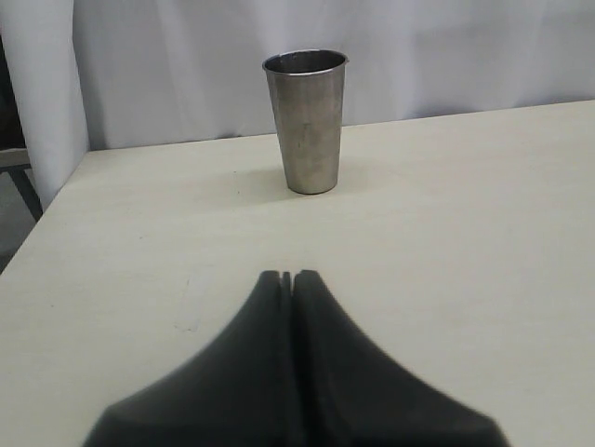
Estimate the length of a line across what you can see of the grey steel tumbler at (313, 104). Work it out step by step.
Physical size ≈ 15.6 cm
Edges: (302, 50), (331, 188)
Size in the image = √((331 - 302)² + (188 - 50)²) = 141 px
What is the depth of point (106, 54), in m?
0.603
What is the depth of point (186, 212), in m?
0.508
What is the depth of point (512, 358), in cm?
31.2
